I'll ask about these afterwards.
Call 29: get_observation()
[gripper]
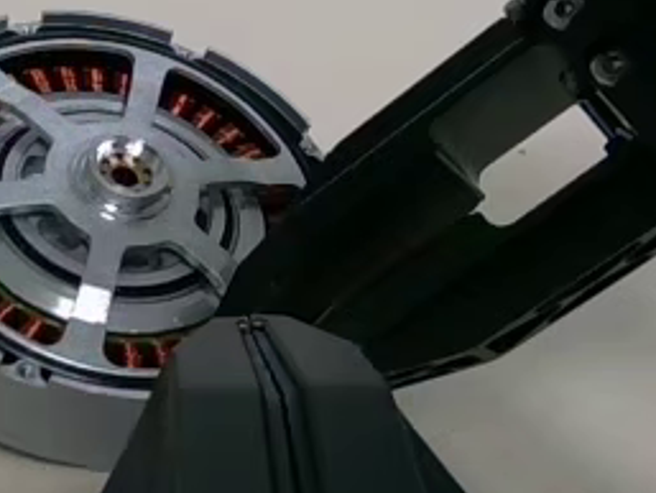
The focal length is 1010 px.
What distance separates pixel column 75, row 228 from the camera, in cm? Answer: approx. 16.9 centimeters
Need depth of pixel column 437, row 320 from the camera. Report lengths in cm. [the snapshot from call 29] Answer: approx. 15.0 centimeters
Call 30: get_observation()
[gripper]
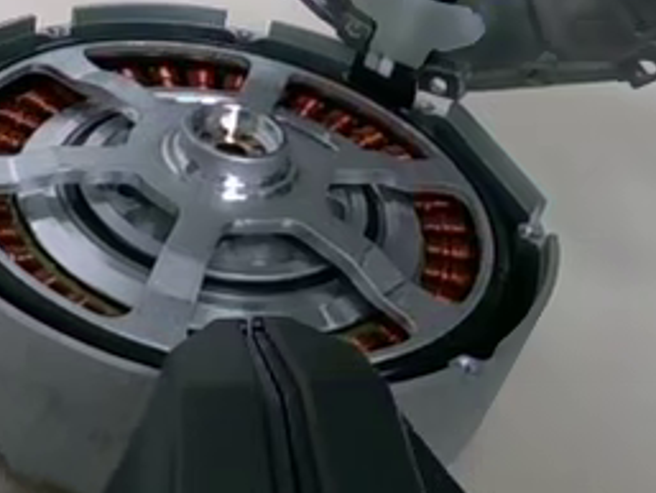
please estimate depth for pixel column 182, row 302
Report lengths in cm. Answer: approx. 12.4 centimeters
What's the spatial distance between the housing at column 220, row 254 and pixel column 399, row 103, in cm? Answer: approx. 4.7 centimeters
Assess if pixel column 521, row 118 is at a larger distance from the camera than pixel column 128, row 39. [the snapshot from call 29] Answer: no
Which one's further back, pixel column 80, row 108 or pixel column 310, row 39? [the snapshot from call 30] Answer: pixel column 310, row 39
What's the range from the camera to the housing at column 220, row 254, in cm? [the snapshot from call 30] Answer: approx. 13.5 centimeters
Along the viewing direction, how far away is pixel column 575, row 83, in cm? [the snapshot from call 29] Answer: approx. 14.4 centimeters
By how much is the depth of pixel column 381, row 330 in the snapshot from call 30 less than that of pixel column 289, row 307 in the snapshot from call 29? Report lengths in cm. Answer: 2.5 centimeters
